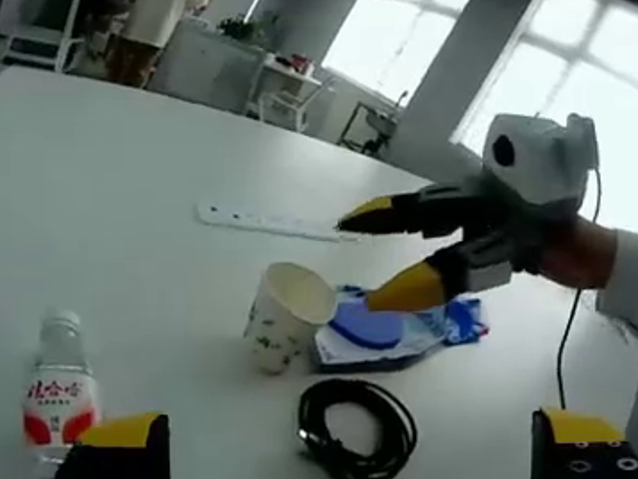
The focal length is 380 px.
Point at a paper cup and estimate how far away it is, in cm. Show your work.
Pixel: (297, 286)
Edge pixels: (261, 368), (310, 271)
Size in the image = sqrt((310 - 261)**2 + (368 - 271)**2) = 109 px
Physical size ~ 9.7 cm
Distance = focal length * physical size / size in the image = 380 * 9.7 / 109 = 33.8 cm
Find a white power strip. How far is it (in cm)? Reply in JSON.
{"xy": [209, 211], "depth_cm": 49.2}
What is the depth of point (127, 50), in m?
1.905
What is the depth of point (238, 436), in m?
0.248
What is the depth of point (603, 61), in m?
2.005
